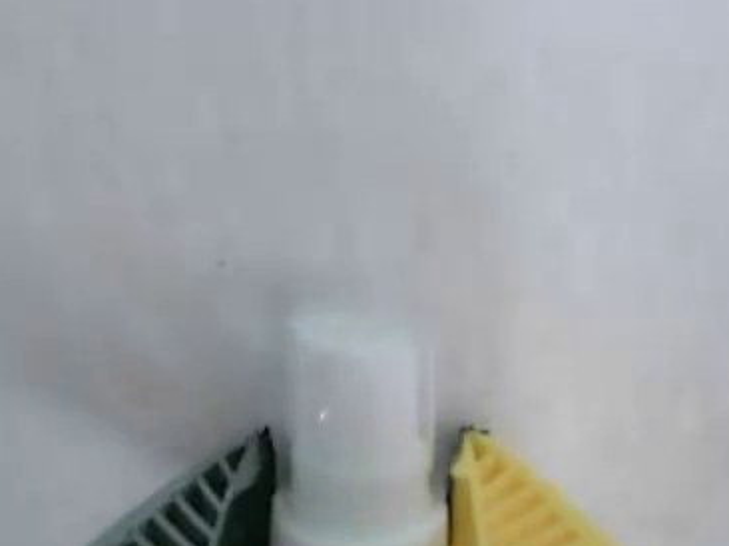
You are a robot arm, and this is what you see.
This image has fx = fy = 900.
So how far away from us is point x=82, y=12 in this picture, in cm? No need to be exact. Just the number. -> 12
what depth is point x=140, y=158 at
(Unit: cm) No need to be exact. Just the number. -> 13
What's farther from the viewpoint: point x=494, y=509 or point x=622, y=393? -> point x=622, y=393
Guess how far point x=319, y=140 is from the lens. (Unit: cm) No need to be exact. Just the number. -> 13
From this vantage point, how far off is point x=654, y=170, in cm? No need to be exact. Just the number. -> 13
